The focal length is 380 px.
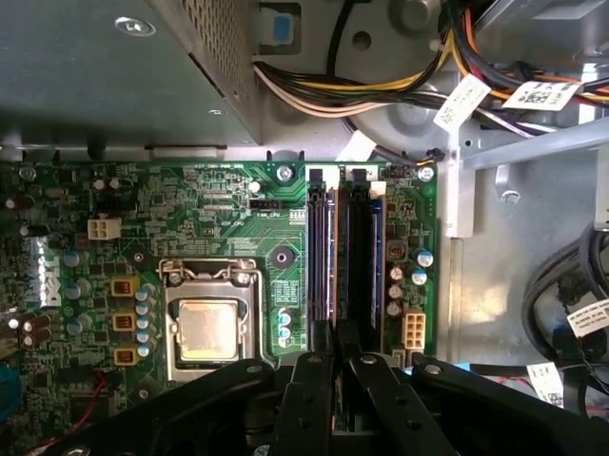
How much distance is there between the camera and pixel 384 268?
0.186 metres

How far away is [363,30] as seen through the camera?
0.197m

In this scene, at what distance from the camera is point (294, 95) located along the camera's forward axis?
0.596ft

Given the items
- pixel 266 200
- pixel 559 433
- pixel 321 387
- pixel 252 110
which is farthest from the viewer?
pixel 266 200

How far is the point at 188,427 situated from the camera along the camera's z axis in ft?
0.291

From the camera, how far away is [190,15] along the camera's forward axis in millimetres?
75

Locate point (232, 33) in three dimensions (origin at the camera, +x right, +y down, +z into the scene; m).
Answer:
(-0.024, -0.065, 0.123)

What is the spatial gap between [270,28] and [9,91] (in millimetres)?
131

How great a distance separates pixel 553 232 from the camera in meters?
0.213

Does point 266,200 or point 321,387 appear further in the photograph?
point 266,200

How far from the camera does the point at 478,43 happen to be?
0.158 metres

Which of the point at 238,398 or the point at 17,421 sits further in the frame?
the point at 17,421

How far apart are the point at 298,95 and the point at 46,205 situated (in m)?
0.142

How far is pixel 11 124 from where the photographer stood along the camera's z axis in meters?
0.148

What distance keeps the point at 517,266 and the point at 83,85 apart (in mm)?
223

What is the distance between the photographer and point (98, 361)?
0.201 meters

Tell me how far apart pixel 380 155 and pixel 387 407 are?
13.5cm

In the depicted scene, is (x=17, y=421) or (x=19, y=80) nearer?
(x=19, y=80)

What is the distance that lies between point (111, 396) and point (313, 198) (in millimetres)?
153

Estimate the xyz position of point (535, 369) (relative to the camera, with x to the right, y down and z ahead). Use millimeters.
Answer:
(119, 71, 193)

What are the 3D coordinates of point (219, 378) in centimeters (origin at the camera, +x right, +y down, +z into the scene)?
(-2.3, 4.0, 10.2)

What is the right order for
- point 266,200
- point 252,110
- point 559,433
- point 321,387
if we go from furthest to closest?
point 266,200
point 252,110
point 321,387
point 559,433

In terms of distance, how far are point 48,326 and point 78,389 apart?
38 millimetres
